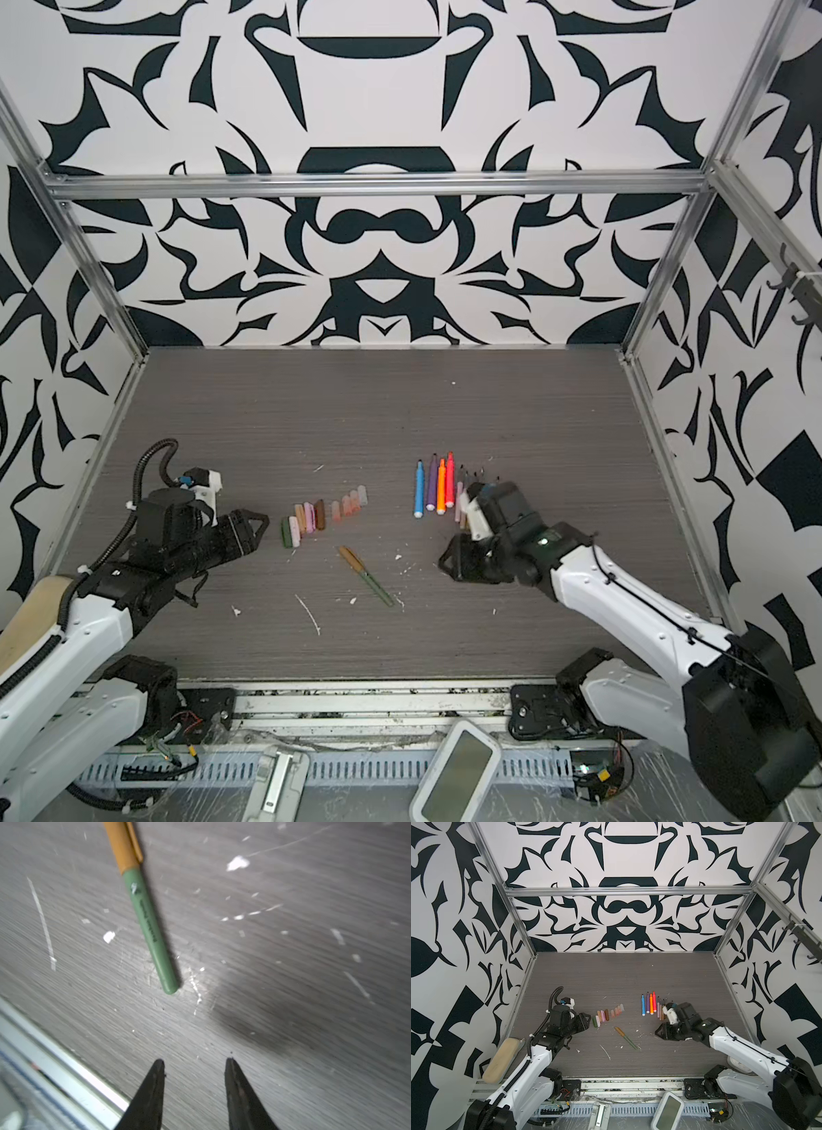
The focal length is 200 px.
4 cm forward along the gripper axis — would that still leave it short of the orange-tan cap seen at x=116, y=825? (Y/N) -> Y.
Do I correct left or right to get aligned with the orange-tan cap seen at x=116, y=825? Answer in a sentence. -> I'm going with left.
